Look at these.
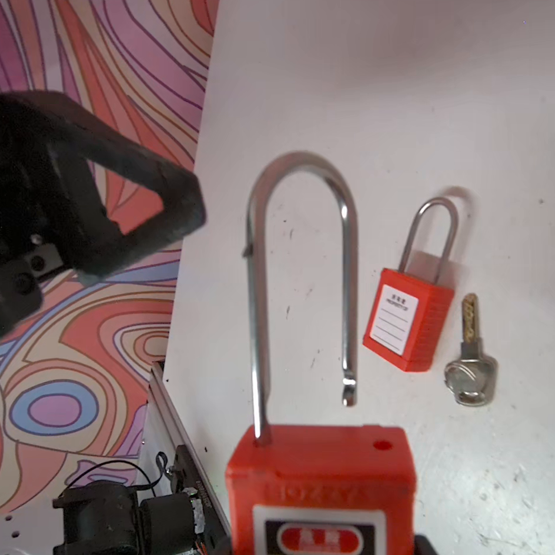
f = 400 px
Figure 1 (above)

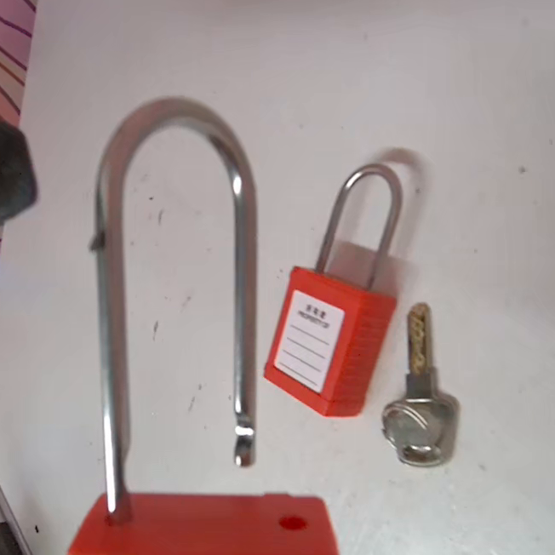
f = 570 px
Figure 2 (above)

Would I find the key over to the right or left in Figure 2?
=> Right.
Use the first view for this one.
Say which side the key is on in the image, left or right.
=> Right.
